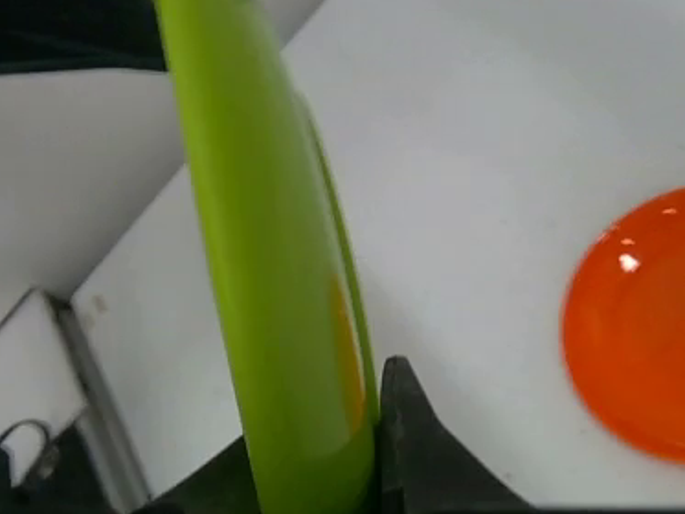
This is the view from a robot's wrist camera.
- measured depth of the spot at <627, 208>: 41.6 cm
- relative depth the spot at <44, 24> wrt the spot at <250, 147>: 9.0 cm
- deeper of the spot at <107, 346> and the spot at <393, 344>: the spot at <107, 346>
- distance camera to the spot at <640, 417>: 35.2 cm
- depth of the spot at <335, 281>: 9.0 cm
